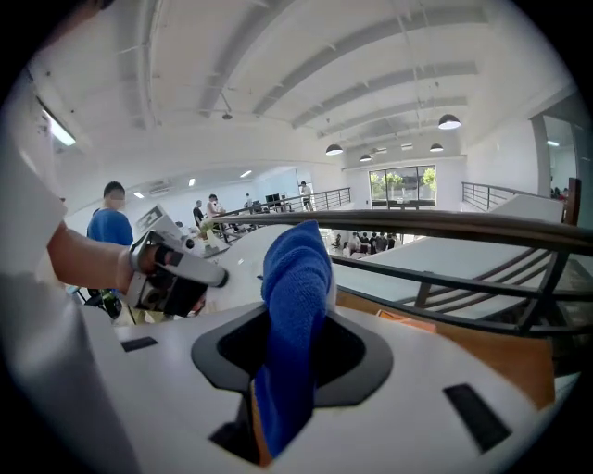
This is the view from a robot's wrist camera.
<question>Can you estimate how far the plate at (233, 270) is from the spot at pixel (170, 266) in meters? Digits only.</question>
<answer>0.08</answer>
<question>Can you estimate how far the spot at pixel (380, 136) is from the spot at pixel (367, 301) in meters? Digits only.</question>
<answer>7.00</answer>
<question>Can you estimate how far the spot at pixel (291, 126) is from the spot at pixel (380, 128) in meters? Digits only.</question>
<answer>3.57</answer>
<question>Can you estimate how far the spot at pixel (174, 211) is from the spot at pixel (255, 296) in meters? Digits only.</question>
<answer>8.32</answer>
<question>Of the plate at (233, 270) and the spot at pixel (174, 211), which is a longer way from the camera?</question>
<answer>spot at pixel (174, 211)</answer>
<question>Estimate how far from the lens the spot at pixel (170, 266) is. Use meters. Digits only.</question>
<answer>0.13</answer>
